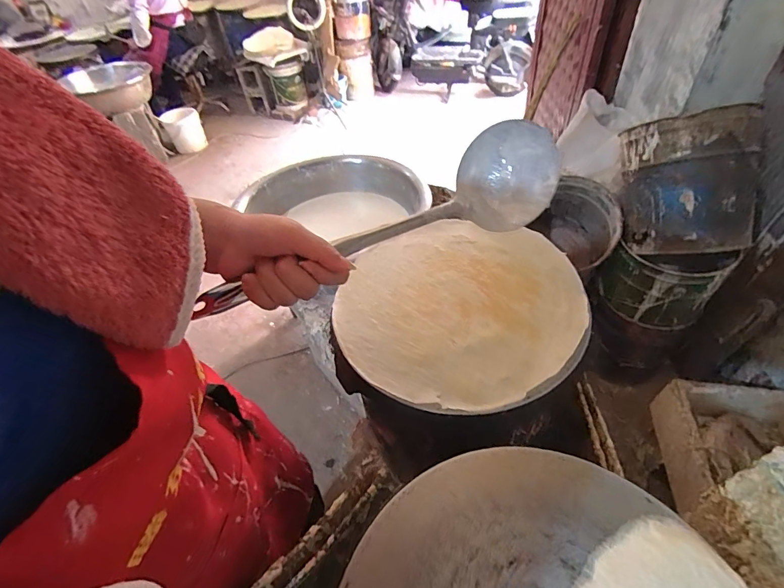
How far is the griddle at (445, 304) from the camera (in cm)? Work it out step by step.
Edges: (330, 317), (590, 316)
True size ≈ 39.7 cm
Size in the image = √((590 − 330)² + (317 − 316)²) = 260 px
Focal length ≈ 400 px
Distance from the camera = focal length × true size ÷ size in the image = 400 × 39.7 ÷ 260 = 61.1 cm
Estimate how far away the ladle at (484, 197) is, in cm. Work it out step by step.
Edges: (198, 318), (534, 122)
True size ≈ 33.8 cm
Size in the image = √((534 − 198)² + (318 − 122)²) = 389 px
Distance from the camera = focal length × true size ÷ size in the image = 400 × 33.8 ÷ 389 = 34.8 cm
